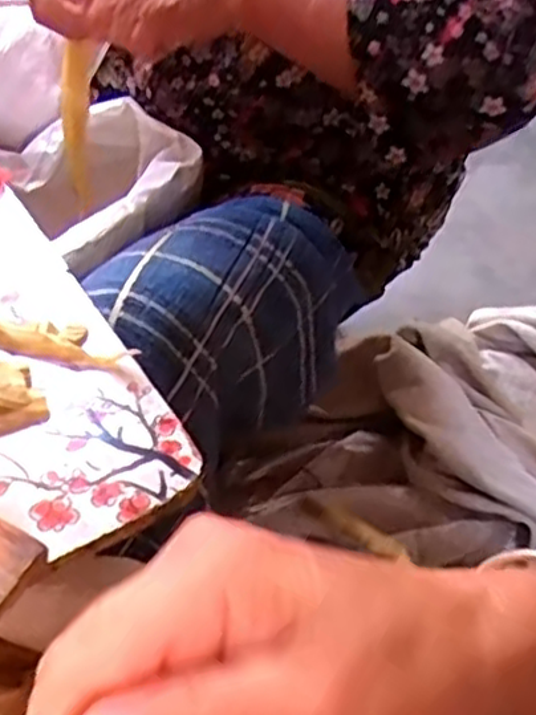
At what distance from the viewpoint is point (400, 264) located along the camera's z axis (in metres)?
0.79

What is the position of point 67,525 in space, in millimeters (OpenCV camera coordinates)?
(-97, 81, 404)

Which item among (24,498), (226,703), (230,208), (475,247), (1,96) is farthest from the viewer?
(475,247)

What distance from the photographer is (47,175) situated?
0.80 meters

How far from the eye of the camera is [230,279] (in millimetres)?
600

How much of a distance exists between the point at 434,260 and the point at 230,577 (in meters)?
1.10

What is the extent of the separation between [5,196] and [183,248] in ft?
0.42

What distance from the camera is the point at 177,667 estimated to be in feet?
0.61

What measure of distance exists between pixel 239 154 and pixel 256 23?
0.515 feet

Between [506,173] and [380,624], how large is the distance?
146.7 cm

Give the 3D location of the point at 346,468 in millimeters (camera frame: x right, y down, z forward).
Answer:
(84, 119, 900)

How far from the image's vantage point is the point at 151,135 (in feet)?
2.40

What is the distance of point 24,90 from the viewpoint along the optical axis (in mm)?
782

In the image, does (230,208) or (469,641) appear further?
(230,208)

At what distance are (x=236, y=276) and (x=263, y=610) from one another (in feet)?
1.44

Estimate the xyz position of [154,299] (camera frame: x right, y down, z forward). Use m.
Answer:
(-0.075, -0.039, 0.548)

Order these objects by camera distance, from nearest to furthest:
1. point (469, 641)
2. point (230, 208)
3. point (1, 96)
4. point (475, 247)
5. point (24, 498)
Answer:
point (469, 641) < point (24, 498) < point (230, 208) < point (1, 96) < point (475, 247)

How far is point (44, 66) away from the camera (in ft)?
2.56

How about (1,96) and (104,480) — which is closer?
(104,480)

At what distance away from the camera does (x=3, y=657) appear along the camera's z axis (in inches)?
17.75

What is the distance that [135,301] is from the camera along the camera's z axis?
54.2 cm

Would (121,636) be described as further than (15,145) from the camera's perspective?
No

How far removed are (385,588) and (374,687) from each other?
0.02 meters
